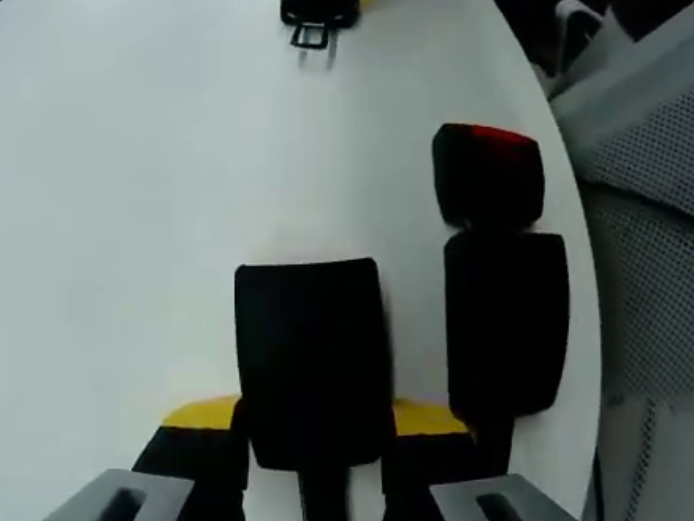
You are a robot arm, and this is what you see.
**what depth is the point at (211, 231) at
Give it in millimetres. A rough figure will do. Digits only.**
143

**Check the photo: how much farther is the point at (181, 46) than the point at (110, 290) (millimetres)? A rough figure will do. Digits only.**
44

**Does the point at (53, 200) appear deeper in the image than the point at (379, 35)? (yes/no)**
No

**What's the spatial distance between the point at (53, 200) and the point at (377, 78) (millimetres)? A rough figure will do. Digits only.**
208

